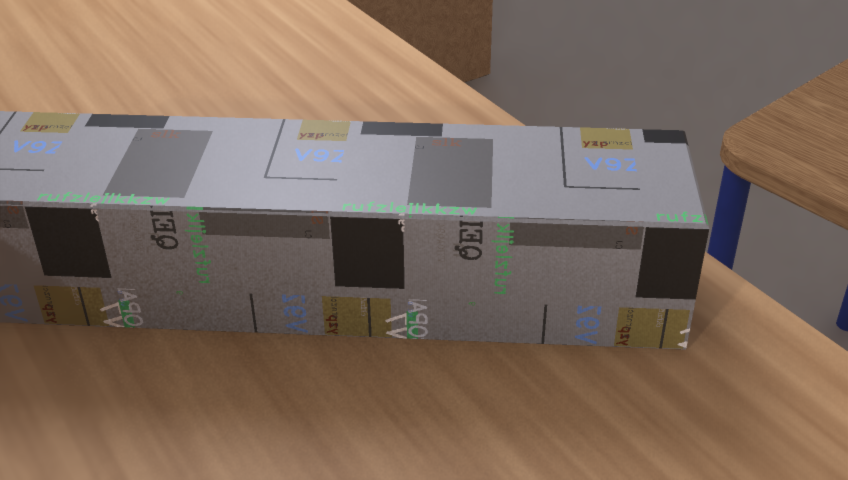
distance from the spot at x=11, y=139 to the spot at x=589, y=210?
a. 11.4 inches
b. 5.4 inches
b
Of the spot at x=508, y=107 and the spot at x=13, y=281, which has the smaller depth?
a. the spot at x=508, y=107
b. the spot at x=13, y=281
b
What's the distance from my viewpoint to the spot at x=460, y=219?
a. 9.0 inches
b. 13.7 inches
a
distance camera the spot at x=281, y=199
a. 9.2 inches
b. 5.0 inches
a
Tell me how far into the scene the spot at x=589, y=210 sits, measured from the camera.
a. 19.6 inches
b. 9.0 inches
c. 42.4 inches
b
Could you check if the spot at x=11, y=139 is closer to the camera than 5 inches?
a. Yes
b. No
b
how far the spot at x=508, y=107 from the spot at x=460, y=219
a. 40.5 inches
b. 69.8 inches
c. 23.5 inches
b
